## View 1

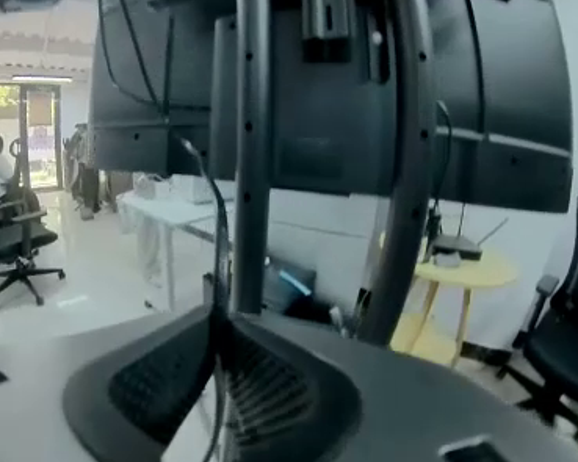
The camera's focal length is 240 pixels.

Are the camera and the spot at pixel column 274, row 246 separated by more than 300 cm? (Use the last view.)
Nope.
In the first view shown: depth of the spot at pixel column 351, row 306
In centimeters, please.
132.7 cm.
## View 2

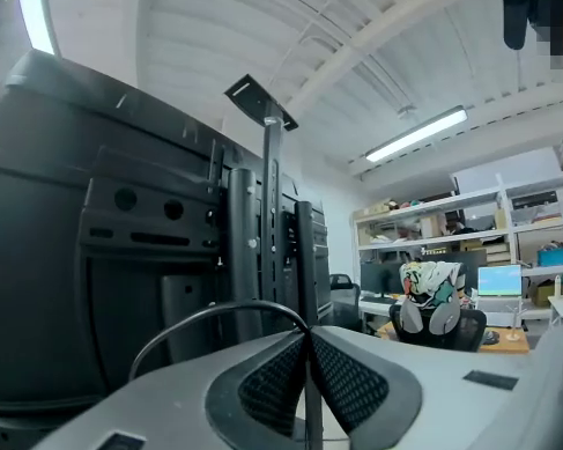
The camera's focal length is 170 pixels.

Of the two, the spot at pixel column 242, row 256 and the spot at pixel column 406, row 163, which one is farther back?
The spot at pixel column 406, row 163.
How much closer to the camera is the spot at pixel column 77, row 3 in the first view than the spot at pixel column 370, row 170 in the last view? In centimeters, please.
212.2 cm.
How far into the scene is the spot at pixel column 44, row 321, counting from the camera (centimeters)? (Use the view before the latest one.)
99.9 cm.
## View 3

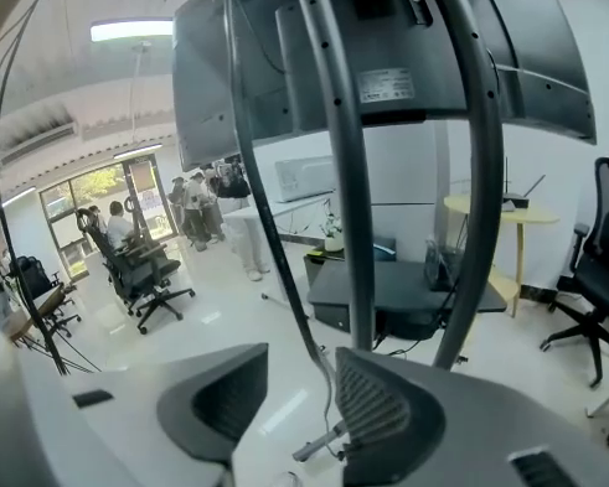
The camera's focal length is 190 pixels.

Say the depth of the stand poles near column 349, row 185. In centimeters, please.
26.7 cm.
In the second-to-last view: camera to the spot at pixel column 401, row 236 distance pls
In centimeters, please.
262.5 cm.
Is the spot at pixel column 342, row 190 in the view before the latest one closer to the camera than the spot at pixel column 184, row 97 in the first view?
Nope.
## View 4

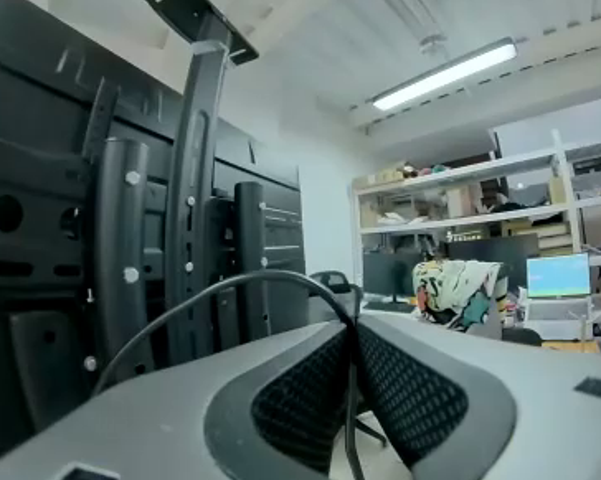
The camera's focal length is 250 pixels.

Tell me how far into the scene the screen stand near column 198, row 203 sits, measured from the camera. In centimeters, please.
37.1 cm.
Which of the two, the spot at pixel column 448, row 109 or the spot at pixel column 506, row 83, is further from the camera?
The spot at pixel column 448, row 109.
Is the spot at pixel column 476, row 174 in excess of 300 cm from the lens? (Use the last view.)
Nope.
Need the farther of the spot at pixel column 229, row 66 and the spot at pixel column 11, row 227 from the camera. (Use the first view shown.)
The spot at pixel column 11, row 227.
